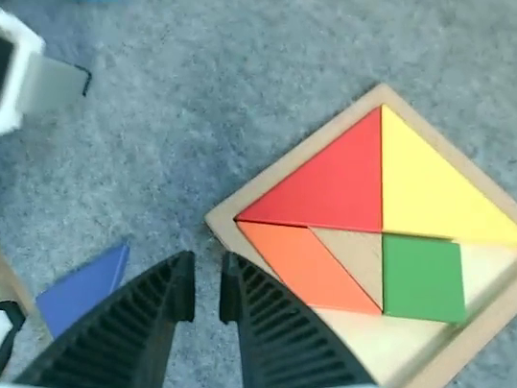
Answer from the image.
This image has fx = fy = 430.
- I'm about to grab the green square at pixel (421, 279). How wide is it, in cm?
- about 4 cm
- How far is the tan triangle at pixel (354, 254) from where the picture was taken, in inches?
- about 8 in
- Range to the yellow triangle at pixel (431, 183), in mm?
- about 209 mm
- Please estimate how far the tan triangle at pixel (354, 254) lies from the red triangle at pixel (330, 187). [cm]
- about 3 cm
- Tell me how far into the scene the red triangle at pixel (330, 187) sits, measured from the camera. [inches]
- about 8 in
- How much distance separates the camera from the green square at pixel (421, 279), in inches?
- about 8 in
